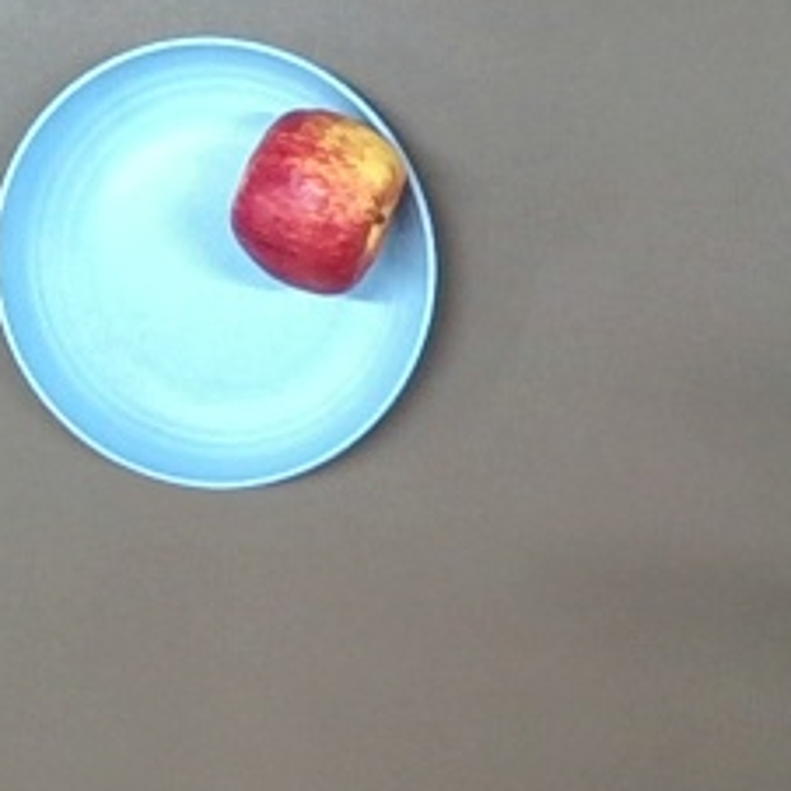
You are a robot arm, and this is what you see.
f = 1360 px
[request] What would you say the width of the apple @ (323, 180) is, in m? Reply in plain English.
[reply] A grasp on the apple @ (323, 180) requires a jaw opening of about 0.060 m.
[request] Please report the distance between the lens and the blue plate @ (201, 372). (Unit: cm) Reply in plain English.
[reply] Along the camera's viewing axis, the blue plate @ (201, 372) is 63.0 cm out.
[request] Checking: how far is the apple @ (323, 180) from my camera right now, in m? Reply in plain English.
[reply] The apple @ (323, 180) lies at roughly 0.539 m from the camera.
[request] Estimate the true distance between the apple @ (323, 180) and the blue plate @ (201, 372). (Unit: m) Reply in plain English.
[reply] The straight-line distance between the apple @ (323, 180) and the blue plate @ (201, 372) is 0.132 m.
